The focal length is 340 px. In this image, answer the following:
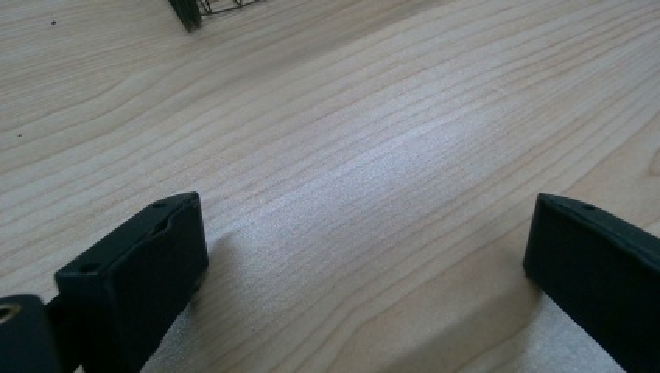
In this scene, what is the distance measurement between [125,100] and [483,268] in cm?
13.5

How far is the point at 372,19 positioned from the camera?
14.5cm

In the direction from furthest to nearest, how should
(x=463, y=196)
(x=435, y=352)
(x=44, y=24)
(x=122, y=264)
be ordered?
(x=44, y=24)
(x=463, y=196)
(x=435, y=352)
(x=122, y=264)

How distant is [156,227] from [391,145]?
77 millimetres

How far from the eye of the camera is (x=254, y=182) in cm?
10.9

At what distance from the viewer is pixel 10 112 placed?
12.2 cm

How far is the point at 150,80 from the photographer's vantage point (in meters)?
0.129

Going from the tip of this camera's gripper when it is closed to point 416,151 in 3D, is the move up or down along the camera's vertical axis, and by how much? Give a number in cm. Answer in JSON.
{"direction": "up", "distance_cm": 1.9}

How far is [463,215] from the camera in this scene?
0.105 m

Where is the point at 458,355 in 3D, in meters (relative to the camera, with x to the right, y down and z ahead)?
(0.033, 0.044, 0.087)

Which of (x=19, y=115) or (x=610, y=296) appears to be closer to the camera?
(x=610, y=296)

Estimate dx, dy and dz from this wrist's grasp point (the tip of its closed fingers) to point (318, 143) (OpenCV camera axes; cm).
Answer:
(-1.4, -2.2, 0.3)

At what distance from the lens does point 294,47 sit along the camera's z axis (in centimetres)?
13.7

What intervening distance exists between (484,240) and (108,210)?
11.6 centimetres

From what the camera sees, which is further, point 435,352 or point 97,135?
point 97,135

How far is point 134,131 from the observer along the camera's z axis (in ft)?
0.388

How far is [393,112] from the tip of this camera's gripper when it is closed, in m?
0.038

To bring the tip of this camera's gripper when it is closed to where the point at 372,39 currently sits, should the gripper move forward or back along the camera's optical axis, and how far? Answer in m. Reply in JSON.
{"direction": "forward", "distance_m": 0.025}

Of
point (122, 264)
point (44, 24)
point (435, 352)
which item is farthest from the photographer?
point (44, 24)

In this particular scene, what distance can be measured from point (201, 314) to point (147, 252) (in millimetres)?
35

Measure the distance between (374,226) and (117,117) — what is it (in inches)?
3.90

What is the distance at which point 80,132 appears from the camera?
0.118m

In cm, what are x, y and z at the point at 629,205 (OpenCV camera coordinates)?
(9.5, 0.6, 10.6)

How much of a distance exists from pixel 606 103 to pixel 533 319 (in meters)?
0.089

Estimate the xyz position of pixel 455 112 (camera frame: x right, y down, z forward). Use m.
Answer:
(0.045, -0.027, 0.122)

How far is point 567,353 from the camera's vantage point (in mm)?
87

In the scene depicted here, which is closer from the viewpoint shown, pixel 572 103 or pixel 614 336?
pixel 614 336
